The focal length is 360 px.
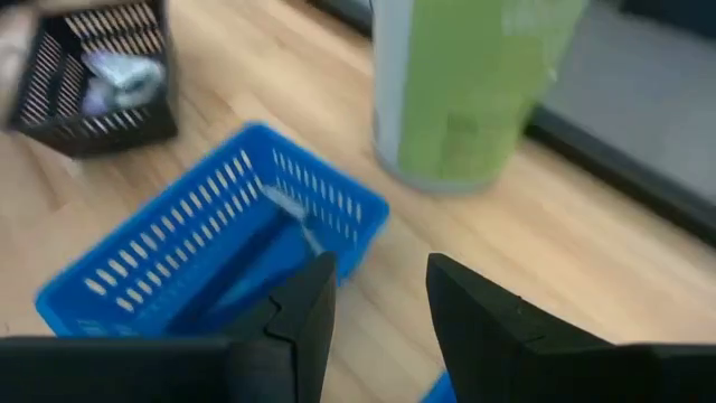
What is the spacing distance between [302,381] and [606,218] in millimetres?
268

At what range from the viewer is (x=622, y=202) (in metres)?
0.26

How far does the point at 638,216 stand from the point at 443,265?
0.24 meters

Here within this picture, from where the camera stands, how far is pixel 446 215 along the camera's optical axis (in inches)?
10.26

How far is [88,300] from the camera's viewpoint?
19.4 centimetres

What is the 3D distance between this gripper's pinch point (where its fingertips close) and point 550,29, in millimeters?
134

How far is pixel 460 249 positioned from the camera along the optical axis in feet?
0.81

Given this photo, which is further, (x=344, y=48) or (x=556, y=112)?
(x=344, y=48)

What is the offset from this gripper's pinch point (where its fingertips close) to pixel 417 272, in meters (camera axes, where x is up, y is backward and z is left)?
(-0.027, -0.129, -0.030)

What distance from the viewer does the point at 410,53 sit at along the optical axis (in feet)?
0.61

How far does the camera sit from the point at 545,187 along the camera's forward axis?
27.1 centimetres

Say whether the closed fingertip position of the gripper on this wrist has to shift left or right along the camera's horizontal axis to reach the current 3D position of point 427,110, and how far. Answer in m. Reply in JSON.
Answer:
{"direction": "right", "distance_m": 0.031}

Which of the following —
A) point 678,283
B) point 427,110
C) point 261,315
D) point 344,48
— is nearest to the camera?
point 261,315

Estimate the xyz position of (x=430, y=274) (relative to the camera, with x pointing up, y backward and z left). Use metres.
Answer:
(-0.020, -0.102, -0.021)

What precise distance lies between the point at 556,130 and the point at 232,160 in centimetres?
24.1

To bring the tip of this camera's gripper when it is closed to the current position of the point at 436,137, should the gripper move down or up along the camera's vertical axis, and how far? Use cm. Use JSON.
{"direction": "up", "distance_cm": 5.8}

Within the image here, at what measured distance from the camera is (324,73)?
349 mm

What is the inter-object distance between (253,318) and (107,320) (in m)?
0.19

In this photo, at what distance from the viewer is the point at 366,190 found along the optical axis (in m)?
0.20

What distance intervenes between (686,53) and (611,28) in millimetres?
70

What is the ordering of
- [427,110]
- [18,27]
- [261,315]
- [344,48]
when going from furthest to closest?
[18,27] > [344,48] > [427,110] > [261,315]

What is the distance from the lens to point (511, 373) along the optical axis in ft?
0.20

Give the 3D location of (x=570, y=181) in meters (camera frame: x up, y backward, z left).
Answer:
(0.016, -0.273, -0.162)

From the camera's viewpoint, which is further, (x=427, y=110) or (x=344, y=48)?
(x=344, y=48)

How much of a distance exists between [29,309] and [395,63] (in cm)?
27.5

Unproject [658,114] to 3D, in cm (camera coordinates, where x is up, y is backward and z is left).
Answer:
(7.3, -29.8, -25.1)
